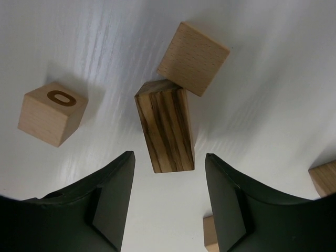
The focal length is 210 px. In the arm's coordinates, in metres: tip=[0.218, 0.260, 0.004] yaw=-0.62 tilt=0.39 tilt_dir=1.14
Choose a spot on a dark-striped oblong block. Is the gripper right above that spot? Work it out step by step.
Dark-striped oblong block: pixel (163, 126)
Going straight down, the gripper lands at: (167, 158)
Error right in the picture: about -0.001 m
Error up in the picture: about 0.029 m
Picture right, in the arm's axes = (cos(yaw), sin(yaw)) = (cos(-0.62), sin(-0.62)) = (0.814, -0.581)
Picture up, in the arm's axes = (-sin(yaw), cos(yaw)) = (0.581, 0.814)
Move = error right * picture right + error up * picture up = -0.001 * (0.814, -0.581) + 0.029 * (0.581, 0.814) = (0.016, 0.024) m
New position = tip + move = (0.218, 0.260) + (0.016, 0.024) = (0.234, 0.284) m
Distance to move = sqrt(0.016^2 + 0.024^2) = 0.029 m
Lined up (within 0.02 m)? 0.029 >= 0.02, so no
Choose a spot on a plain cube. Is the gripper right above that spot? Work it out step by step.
Plain cube: pixel (194, 58)
Going straight down, the gripper lands at: (167, 158)
Error right in the picture: about 0.015 m
Error up in the picture: about 0.070 m
Picture right, in the arm's axes = (cos(yaw), sin(yaw)) = (cos(-0.62), sin(-0.62)) = (0.814, -0.581)
Picture up, in the arm's axes = (-sin(yaw), cos(yaw)) = (0.581, 0.814)
Move = error right * picture right + error up * picture up = 0.015 * (0.814, -0.581) + 0.070 * (0.581, 0.814) = (0.053, 0.048) m
New position = tip + move = (0.218, 0.260) + (0.053, 0.048) = (0.271, 0.308) m
Distance to move = sqrt(0.053^2 + 0.048^2) = 0.072 m
Lined up (within 0.02 m)? 0.072 >= 0.02, so no
